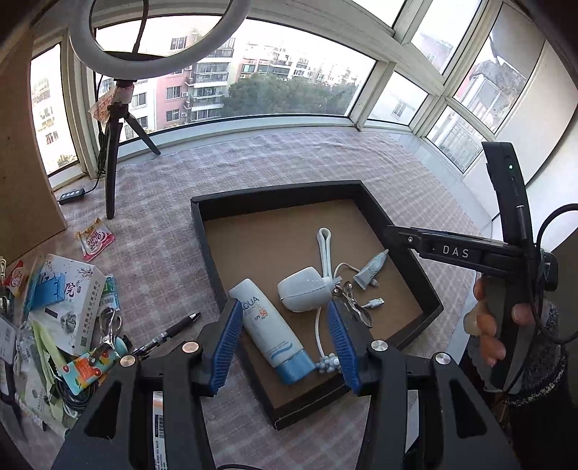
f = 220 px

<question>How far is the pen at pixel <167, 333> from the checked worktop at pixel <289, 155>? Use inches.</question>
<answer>18.1</answer>
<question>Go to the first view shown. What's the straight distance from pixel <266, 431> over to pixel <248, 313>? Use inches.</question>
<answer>6.2</answer>
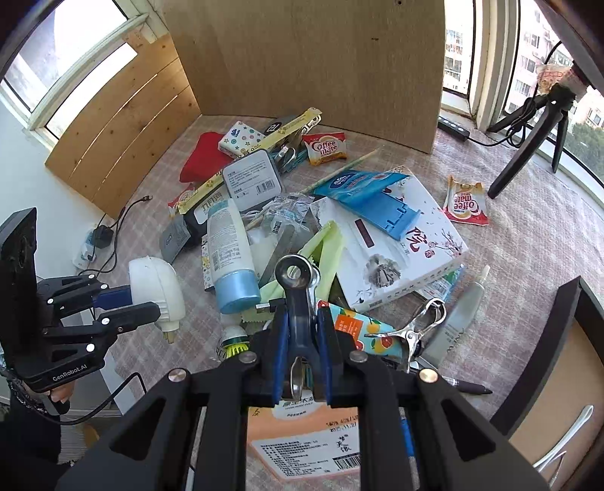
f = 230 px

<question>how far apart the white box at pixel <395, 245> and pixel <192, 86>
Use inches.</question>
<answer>22.7</answer>
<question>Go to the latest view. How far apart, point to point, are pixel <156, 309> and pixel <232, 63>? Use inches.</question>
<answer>16.7</answer>
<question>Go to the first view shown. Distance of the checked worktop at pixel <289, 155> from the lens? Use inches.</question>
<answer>20.2</answer>
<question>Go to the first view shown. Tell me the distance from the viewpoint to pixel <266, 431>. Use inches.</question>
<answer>7.9</answer>
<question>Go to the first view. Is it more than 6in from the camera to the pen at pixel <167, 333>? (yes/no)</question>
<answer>Yes</answer>
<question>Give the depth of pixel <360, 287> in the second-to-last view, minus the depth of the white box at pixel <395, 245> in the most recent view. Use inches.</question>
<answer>6.4</answer>
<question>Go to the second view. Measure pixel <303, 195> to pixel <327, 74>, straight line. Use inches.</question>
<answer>7.5</answer>
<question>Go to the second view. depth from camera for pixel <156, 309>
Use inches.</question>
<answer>6.2</answer>
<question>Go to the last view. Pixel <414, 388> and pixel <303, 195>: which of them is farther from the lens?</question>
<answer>pixel <303, 195></answer>
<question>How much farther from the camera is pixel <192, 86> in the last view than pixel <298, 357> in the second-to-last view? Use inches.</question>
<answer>6.9</answer>
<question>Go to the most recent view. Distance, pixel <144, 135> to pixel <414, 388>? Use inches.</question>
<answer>25.4</answer>
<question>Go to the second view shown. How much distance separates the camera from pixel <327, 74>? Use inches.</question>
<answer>10.0</answer>
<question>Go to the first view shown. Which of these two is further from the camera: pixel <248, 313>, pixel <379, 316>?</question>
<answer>pixel <379, 316></answer>
